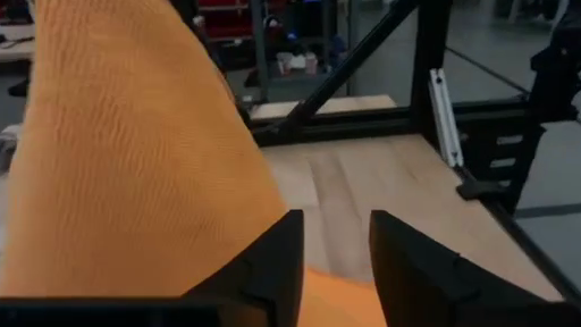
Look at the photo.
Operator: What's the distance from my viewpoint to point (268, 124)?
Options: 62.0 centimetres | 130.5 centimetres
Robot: 62.0 centimetres
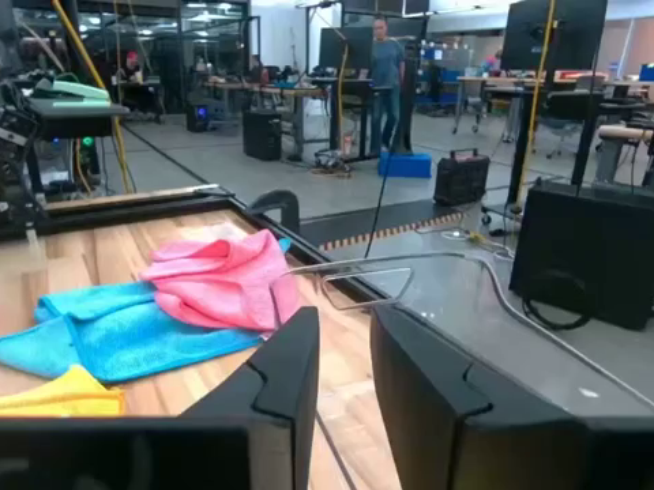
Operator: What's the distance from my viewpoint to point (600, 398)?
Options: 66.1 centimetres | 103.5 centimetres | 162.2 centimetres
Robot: 162.2 centimetres
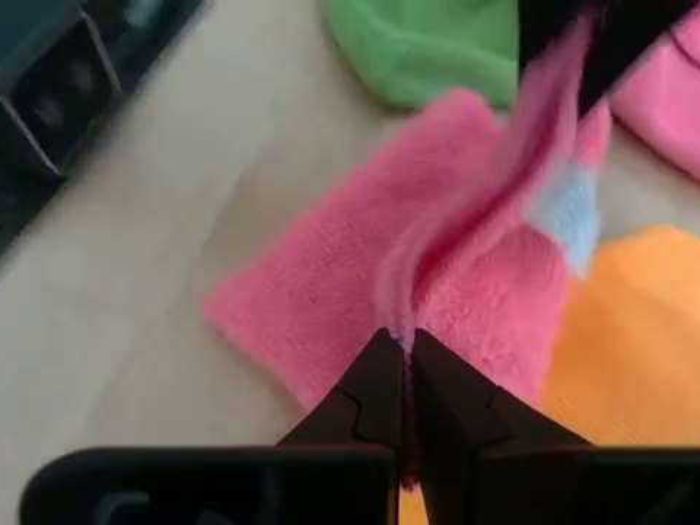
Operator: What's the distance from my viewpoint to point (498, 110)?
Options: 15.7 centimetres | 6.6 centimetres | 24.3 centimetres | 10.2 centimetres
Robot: 24.3 centimetres
